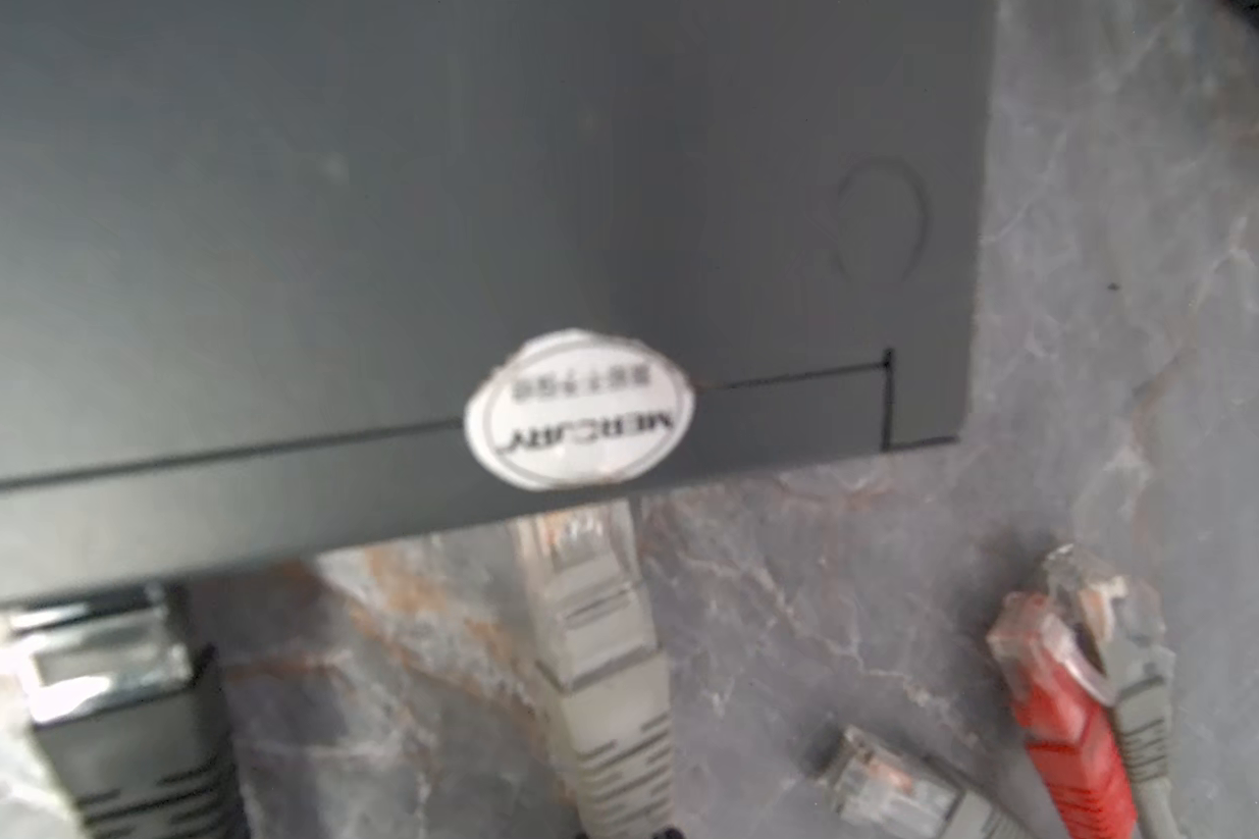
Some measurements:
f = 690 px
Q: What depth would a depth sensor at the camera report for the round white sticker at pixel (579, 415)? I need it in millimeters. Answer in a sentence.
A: I'd say 59 mm.
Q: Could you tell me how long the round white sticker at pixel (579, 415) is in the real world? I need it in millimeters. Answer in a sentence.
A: It measures roughly 20 mm.
